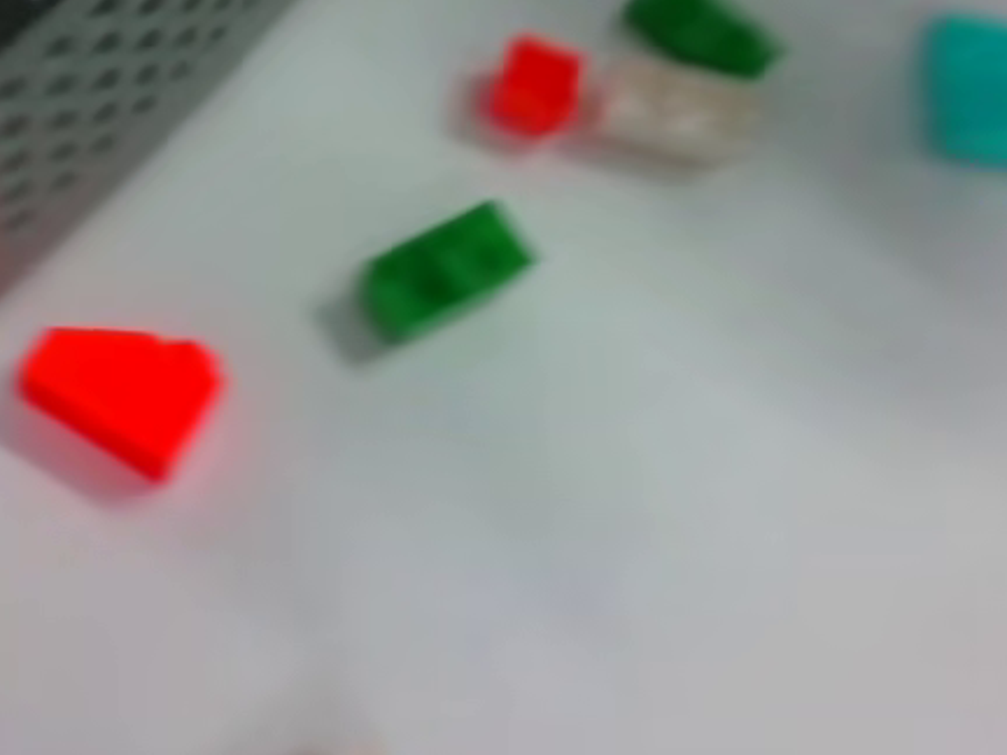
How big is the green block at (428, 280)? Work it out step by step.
Physical size ≈ 3.4 cm
Opposite edges: (369, 314), (513, 232)
Size in the image = √((513 − 369)² + (314 − 232)²) = 166 px
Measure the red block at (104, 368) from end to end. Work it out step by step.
Physical size ≈ 3.1 cm
Opposite edges: (48, 334), (197, 426)
Size in the image = √((197 − 48)² + (426 − 334)²) = 175 px
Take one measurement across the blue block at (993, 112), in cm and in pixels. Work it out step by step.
Physical size ≈ 3.4 cm
Opposite edges: (993, 19), (993, 166)
Size in the image = 166 − 19 = 147 px
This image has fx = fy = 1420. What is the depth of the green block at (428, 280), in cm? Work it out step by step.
Depth = focal length × physical size ÷ size in the image = 1420 × 3.4 ÷ 166 = 29.1 cm
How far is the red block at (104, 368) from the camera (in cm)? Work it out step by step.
Depth = focal length × physical size ÷ size in the image = 1420 × 3.1 ÷ 175 = 25.2 cm
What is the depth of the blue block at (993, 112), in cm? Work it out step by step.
Depth = focal length × physical size ÷ size in the image = 1420 × 3.4 ÷ 147 = 32.8 cm
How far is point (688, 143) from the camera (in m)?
0.298
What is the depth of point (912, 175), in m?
0.315
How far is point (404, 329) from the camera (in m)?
0.267
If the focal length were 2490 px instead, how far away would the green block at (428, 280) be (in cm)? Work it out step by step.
Depth = focal length × physical size ÷ size in the image = 2490 × 3.4 ÷ 166 = 51.0 cm
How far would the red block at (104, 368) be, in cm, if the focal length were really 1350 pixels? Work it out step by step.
Depth = focal length × physical size ÷ size in the image = 1350 × 3.1 ÷ 175 = 23.9 cm
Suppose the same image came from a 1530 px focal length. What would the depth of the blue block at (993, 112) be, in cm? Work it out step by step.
Depth = focal length × physical size ÷ size in the image = 1530 × 3.4 ÷ 147 = 35.4 cm
